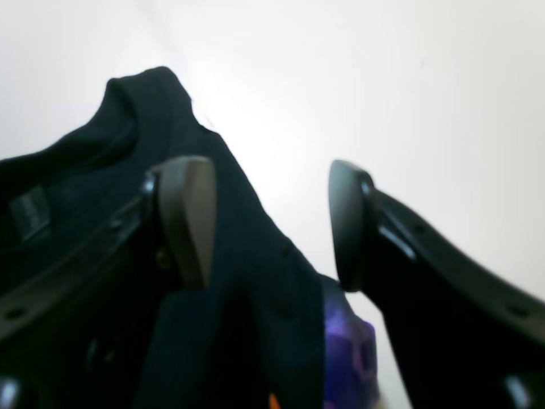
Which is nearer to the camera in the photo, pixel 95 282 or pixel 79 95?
pixel 95 282

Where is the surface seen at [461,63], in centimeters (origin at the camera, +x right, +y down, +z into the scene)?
(16.5, -12.3, 27.1)

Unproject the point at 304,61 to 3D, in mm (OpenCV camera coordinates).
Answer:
(27, -119, 258)

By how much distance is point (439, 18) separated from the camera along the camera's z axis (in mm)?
293

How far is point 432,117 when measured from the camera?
24.4 cm

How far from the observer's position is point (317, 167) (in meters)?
0.218

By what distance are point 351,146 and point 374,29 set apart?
0.131m

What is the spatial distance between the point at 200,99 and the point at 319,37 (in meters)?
0.121

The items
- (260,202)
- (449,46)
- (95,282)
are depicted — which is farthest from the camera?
(449,46)

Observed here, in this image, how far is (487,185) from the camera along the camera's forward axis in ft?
0.732

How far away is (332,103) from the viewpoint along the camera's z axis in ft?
0.795

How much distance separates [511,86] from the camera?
0.265 m

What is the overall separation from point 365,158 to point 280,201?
7.1cm

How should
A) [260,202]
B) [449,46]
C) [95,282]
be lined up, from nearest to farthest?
[95,282]
[260,202]
[449,46]

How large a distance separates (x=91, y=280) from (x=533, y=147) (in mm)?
304

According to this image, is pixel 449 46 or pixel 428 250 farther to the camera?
pixel 449 46

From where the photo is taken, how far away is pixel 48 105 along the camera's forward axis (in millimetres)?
223

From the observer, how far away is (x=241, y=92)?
24.0cm

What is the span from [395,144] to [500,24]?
7.53 inches

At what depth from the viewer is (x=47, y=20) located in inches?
10.16

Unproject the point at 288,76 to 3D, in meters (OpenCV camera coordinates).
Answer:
(0.012, -0.102, 0.250)

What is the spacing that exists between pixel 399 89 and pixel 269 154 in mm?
125

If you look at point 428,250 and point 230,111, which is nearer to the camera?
point 428,250
